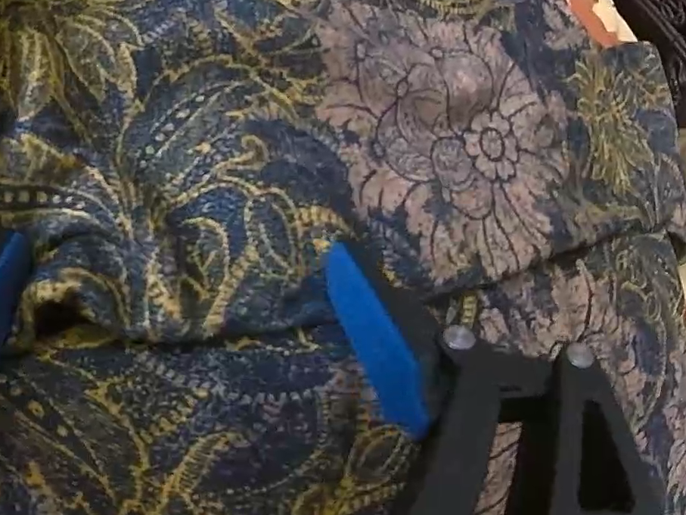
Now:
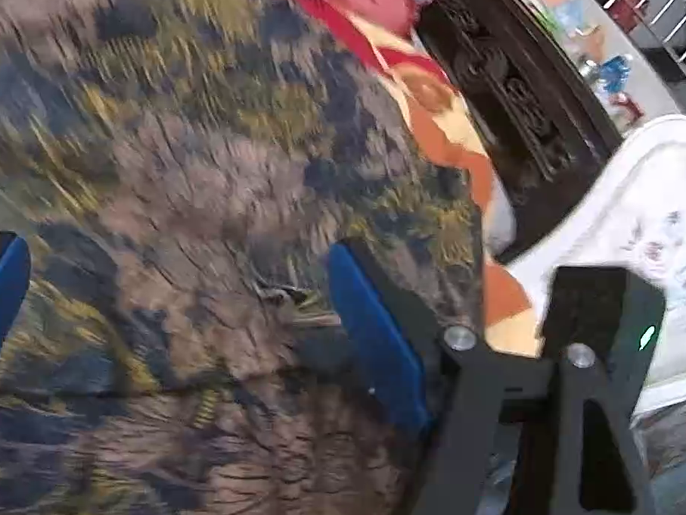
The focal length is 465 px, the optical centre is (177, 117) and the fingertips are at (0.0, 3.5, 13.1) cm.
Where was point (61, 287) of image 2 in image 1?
[288, 190]
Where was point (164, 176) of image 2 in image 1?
[374, 57]
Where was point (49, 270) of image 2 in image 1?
[270, 170]
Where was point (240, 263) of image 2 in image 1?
[469, 146]
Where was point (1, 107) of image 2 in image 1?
[178, 8]
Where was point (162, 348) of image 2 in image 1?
[411, 254]
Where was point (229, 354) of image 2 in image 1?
[481, 251]
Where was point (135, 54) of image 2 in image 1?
out of view
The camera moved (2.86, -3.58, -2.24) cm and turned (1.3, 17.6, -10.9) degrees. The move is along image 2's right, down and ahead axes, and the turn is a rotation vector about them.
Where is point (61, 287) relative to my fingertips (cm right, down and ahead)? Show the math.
In image 1: (288, 190)
Lens distortion: too large to triangulate
Depth by eye ≈ 15.7 cm
Right of the camera ≈ -4.2 cm
Down from the camera ≈ 6.1 cm
Offset = (right, down, depth) − fingertips = (-4.2, 6.1, 15.7) − (0.0, 3.5, 13.1) = (-4.2, 2.6, 2.6) cm
Between the fingers? no
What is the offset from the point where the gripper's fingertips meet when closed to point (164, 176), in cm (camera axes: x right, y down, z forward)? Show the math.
In image 1: (374, 57)
Lens distortion: significant, but it mostly cancels in the depth
Without the rotation = (374, 57) rotated by (-1.3, -17.6, 10.9) degrees = (227, 94)
Parallax in y = 94 − 176 = -82 px
Pixels from centre = 94 − 117 = -23 px
Depth = (focal length × move down − pixels from centre × move ahead) ÷ parallax = (465 × (-3.58) − (-23) × (-2.24)) ÷ (-82) = (-1664.7 − 51.52) ÷ (-82) = -1716.22 ÷ (-82) = 20.9 cm
Right of the camera = (x − centre x) × depth ÷ focal length = (164 − 177) × 20.9 ÷ 465 = -0.6 cm
Down from the camera = (y − centre y) × depth ÷ focal length = (176 − 117) × 20.9 ÷ 465 = 2.7 cm
Offset = (right, down, depth) − fingertips = (-0.6, 2.7, 20.9) − (0.0, 3.5, 13.1) = (-0.6, -0.8, 7.8) cm
Between the fingers? no
